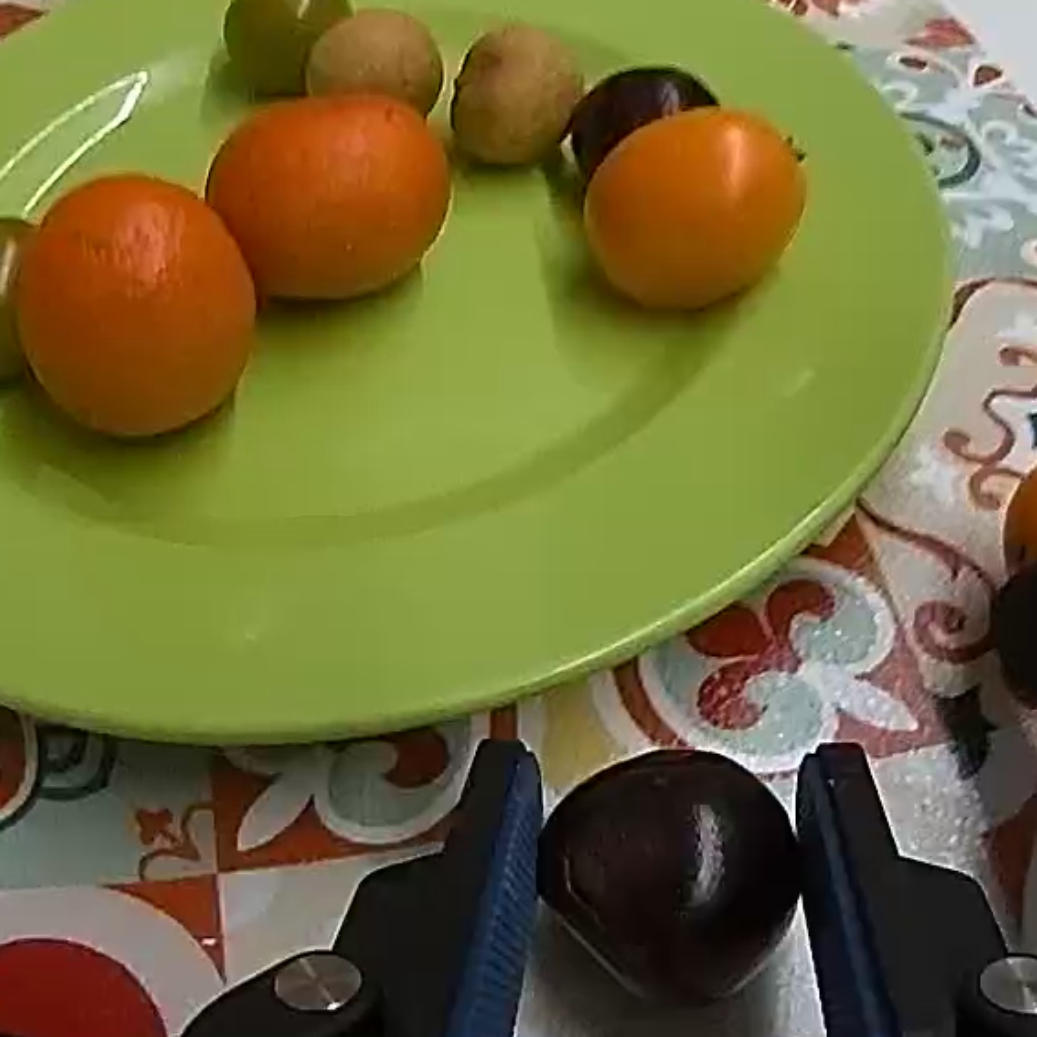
1. How wide is the dark purple fruit at pixel (x=675, y=860) where the fingers would close on it?
approximately 2.6cm
2. How far are the green plate at pixel (x=461, y=489) and the dark purple fruit at pixel (x=675, y=860) from each other?
approximately 7.4cm
